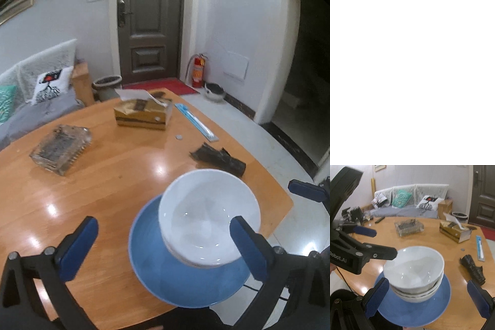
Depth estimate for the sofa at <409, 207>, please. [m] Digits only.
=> 1.71
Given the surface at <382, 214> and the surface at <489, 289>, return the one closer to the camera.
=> surface at <489, 289>
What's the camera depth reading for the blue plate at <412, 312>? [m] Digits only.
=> 0.19
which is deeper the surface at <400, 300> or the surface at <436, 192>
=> surface at <436, 192>
